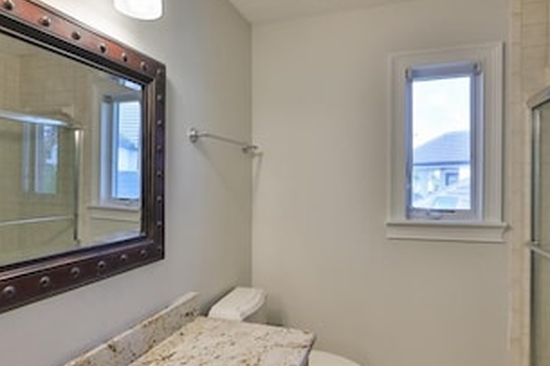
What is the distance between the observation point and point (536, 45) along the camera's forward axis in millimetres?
1947

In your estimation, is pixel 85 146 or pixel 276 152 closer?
pixel 85 146

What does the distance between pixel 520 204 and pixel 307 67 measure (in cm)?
136

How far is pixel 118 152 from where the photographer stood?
49.2 inches

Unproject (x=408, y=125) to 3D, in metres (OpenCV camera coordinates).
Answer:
(0.73, -0.32, 2.13)

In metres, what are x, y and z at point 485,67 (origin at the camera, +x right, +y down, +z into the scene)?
(1.10, -0.60, 2.01)

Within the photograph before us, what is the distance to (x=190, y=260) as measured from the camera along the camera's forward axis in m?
1.67

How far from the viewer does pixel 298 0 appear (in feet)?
6.82

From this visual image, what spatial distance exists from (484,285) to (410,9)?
1526mm

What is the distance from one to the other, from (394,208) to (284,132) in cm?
77

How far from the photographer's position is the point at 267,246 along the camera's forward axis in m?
2.34

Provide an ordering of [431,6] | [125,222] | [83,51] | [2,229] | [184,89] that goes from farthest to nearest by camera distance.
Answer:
[431,6] > [184,89] > [125,222] > [83,51] > [2,229]

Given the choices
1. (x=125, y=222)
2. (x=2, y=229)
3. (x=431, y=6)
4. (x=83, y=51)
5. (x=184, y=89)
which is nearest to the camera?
(x=2, y=229)

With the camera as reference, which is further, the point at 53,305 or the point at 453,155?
the point at 453,155

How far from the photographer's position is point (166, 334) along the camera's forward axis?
140cm

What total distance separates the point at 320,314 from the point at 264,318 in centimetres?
34

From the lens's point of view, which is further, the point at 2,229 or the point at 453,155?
the point at 453,155

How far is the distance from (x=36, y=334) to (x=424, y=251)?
5.95 ft

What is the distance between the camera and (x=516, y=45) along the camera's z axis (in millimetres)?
1971

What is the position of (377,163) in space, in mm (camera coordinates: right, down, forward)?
(574, -112, 2157)

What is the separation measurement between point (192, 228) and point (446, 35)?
166 cm

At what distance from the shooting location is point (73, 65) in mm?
1061

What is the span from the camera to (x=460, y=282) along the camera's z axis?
2.03 m
